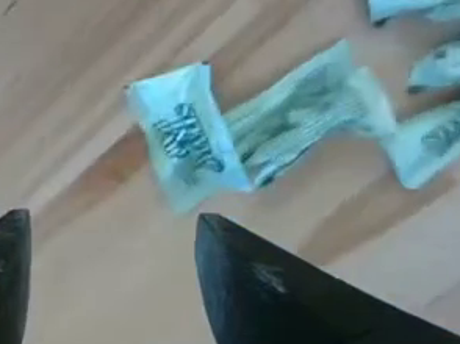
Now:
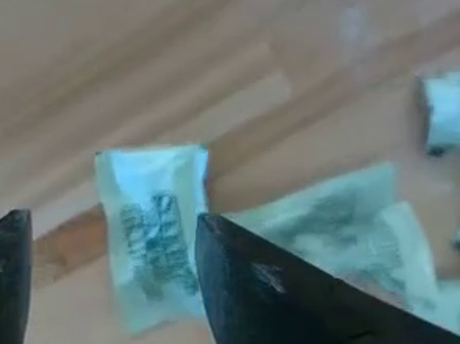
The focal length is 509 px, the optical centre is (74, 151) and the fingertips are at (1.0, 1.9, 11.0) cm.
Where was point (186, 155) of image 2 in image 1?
[193, 72]
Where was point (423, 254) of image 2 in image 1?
[383, 102]
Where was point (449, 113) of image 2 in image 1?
out of view
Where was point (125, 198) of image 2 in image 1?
[154, 114]
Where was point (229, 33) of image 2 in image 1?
out of view
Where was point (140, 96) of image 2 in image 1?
[149, 37]
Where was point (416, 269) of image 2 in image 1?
[380, 115]
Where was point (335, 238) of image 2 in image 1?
[316, 107]
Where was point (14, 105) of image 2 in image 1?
[58, 66]
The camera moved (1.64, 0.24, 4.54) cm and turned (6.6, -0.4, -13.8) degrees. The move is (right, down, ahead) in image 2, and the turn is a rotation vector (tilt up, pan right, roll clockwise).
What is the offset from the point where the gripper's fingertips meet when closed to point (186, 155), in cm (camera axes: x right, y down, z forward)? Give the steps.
In image 1: (193, 72)
Lens distortion: small
Corrected for the turn = (193, 72) rotated by (-6.6, 0.4, 13.8) degrees = (204, 161)
Parallax in x = 204 - 186 = 18 px
Pixels from centre = 204 - 74 = 130 px
Depth = (focal length * move right - pixels from centre * move ahead) / parallax = (509 * 1.64 - 130 * 4.54) / 18 = (834.76 - 590.2) / 18 = 244.56 / 18 = 13.6 cm
Right of the camera = (x - centre x) * depth / focal length = (186 - 74) * 13.6 / 509 = 3.0 cm
Down from the camera = (y - centre y) * depth / focal length = (155 - 151) * 13.6 / 509 = 0.1 cm
From the fingertips = (right, down, depth) - fingertips = (3.0, 0.1, 13.6) - (1.0, 1.9, 11.0) = (2.0, -1.8, 2.6) cm
Between the fingers? no
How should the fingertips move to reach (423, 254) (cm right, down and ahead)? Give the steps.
In image 1: (383, 102)
Lens distortion: small
Corrected for the turn = (383, 102) rotated by (-6.6, 0.4, 13.8) degrees = (385, 236)
Parallax in x = 385 - 423 = -38 px
Pixels from centre = 385 - 74 = 311 px
Depth = (focal length * move right - pixels from centre * move ahead) / parallax = (509 * 1.64 - 311 * 4.54) / (-38) = (834.76 - 1411.94) / (-38) = -577.18 / (-38) = 15.2 cm
Right of the camera ≈ 10.6 cm
Down from the camera ≈ 3.1 cm
From the fingertips = (right, down, depth) - fingertips = (10.6, 3.1, 15.2) - (1.0, 1.9, 11.0) = (9.6, 1.2, 4.2) cm
Between the fingers? no
